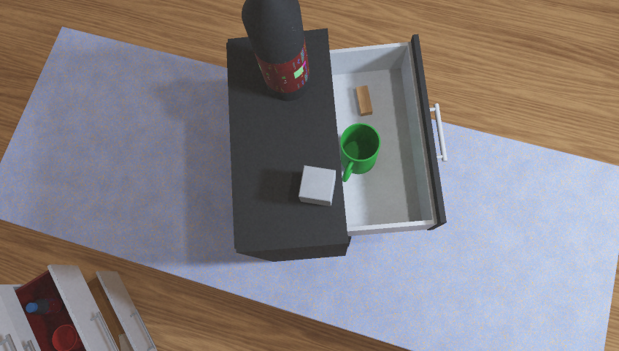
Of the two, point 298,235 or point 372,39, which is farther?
point 372,39

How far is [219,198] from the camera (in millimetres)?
1314

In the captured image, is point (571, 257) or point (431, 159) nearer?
point (431, 159)

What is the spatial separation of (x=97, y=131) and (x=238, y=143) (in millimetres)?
750

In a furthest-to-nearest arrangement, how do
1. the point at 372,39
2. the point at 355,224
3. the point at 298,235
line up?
the point at 372,39 → the point at 355,224 → the point at 298,235

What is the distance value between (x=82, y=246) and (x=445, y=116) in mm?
1698

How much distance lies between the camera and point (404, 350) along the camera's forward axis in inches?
69.28

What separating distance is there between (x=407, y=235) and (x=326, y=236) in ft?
1.683

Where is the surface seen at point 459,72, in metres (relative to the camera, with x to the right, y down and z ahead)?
(0.679, -0.468, 2.008)

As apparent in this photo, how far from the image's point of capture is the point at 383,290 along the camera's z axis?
1.224 meters

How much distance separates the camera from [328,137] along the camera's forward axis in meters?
0.850

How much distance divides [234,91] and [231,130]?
0.083 metres

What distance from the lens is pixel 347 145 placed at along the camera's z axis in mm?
991

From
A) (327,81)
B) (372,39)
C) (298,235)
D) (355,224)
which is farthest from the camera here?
(372,39)

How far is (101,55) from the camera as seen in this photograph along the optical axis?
1448 millimetres

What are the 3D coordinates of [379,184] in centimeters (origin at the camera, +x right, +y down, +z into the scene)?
(15.3, 2.0, 97.1)

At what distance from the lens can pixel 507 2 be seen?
6.789 ft

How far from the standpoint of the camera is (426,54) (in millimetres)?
2038

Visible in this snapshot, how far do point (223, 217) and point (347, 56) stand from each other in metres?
0.613

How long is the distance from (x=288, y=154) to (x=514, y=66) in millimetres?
1565

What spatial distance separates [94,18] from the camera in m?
2.198

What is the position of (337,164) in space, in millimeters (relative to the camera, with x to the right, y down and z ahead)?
(53, -20, 837)
